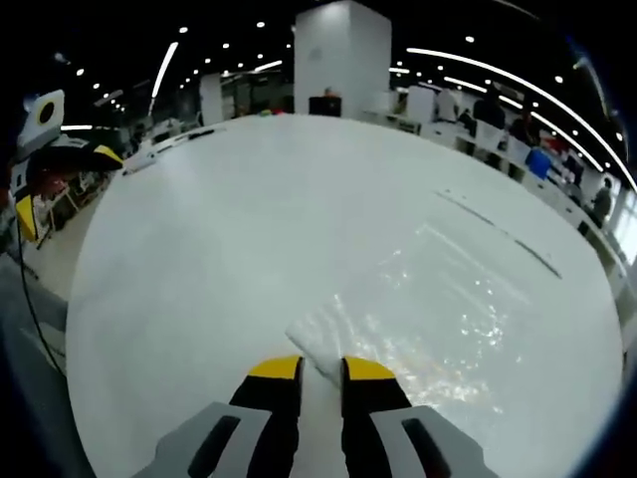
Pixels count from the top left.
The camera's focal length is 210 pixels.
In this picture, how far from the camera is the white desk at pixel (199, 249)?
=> About 19.8 centimetres.
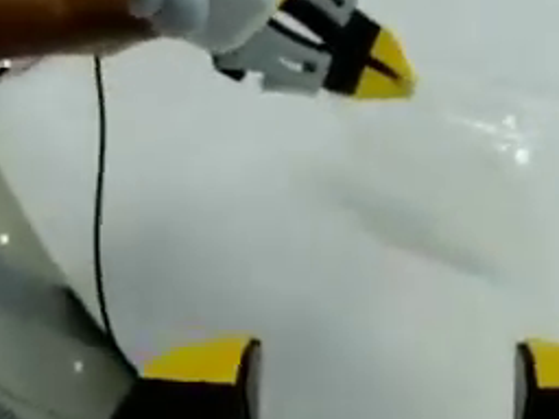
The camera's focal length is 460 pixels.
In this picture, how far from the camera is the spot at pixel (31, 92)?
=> About 66.1 centimetres.
